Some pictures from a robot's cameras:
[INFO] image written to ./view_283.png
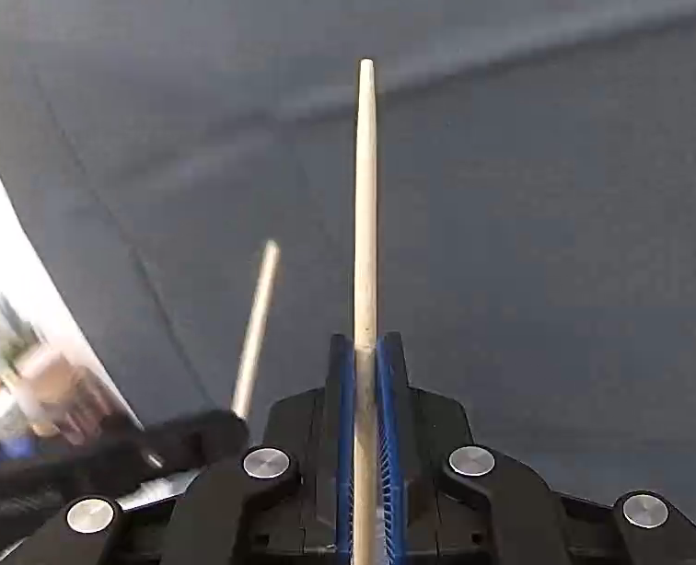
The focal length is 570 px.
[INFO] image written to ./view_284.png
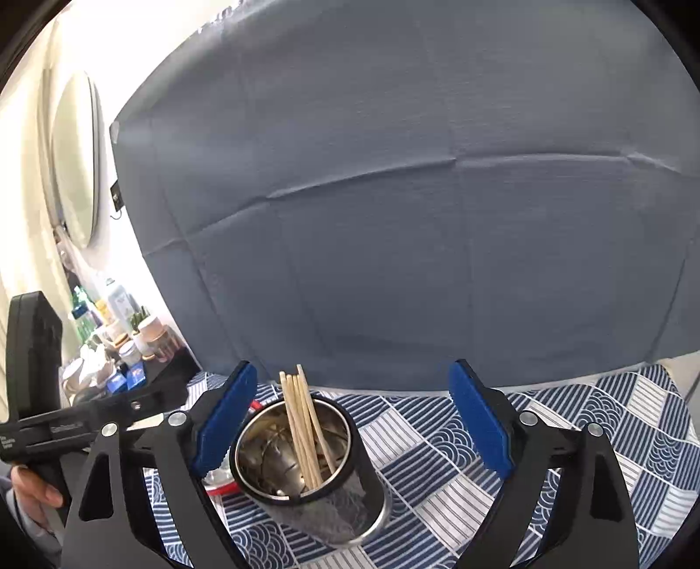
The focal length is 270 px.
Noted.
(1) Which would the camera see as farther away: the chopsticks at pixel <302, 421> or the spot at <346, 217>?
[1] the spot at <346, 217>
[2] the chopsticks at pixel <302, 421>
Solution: [1] the spot at <346, 217>
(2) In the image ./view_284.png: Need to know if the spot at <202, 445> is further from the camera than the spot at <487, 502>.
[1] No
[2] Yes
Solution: [1] No
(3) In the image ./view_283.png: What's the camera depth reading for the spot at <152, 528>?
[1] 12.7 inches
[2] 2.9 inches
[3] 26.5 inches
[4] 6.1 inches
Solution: [2] 2.9 inches
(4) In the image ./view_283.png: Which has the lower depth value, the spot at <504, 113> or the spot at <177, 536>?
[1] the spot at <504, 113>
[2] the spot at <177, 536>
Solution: [2] the spot at <177, 536>
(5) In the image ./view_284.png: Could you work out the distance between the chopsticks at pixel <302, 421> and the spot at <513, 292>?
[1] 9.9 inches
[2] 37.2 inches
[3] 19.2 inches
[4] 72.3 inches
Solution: [1] 9.9 inches
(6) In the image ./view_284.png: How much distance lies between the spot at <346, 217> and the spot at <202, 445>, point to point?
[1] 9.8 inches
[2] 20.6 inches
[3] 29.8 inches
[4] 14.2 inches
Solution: [1] 9.8 inches
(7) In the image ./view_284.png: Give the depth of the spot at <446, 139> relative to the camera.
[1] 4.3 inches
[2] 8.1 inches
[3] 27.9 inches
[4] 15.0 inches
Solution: [2] 8.1 inches
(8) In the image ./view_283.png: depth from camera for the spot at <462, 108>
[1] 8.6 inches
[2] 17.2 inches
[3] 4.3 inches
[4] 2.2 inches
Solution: [1] 8.6 inches
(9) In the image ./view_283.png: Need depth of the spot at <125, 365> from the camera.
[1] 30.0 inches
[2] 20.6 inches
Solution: [2] 20.6 inches
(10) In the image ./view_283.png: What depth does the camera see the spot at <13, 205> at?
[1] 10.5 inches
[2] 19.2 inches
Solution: [2] 19.2 inches
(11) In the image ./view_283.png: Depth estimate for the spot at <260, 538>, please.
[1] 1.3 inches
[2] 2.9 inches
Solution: [2] 2.9 inches
